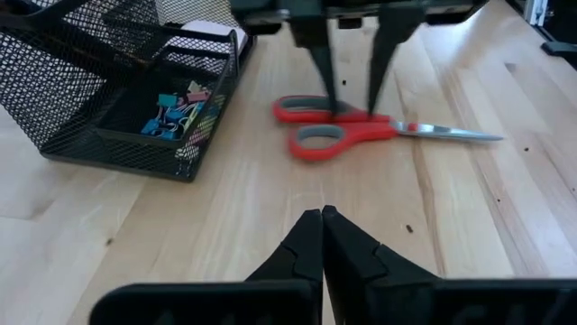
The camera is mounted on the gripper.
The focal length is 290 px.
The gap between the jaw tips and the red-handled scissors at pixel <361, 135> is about 5.6 inches.
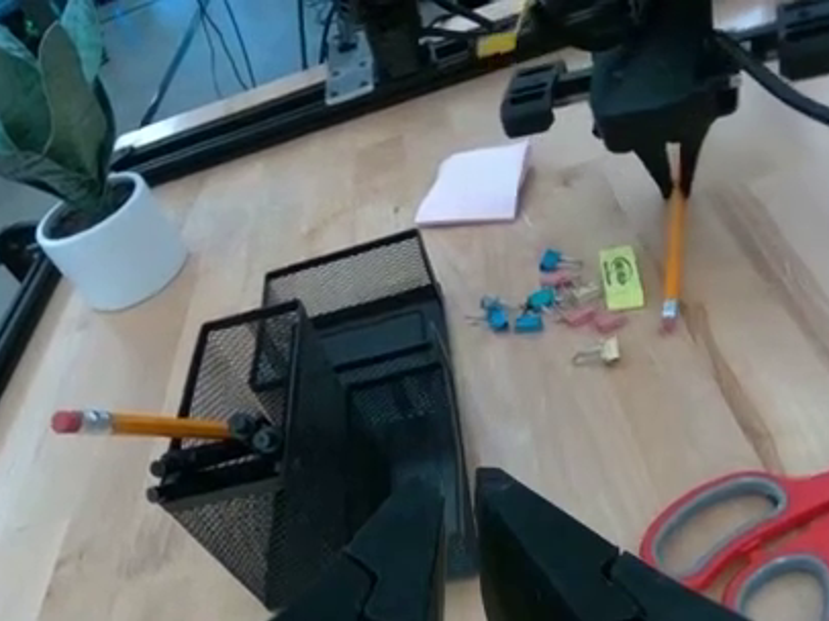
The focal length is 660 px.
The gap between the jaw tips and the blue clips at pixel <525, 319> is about 11.3 inches.
